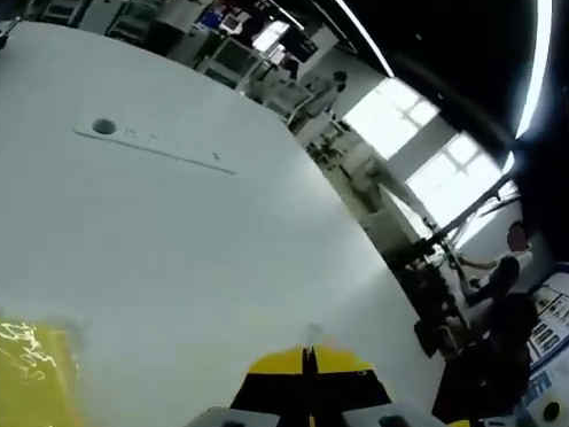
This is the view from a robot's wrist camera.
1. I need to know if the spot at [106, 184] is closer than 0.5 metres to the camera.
yes
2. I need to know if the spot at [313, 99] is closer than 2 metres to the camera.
no
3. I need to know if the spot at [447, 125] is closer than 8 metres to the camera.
yes
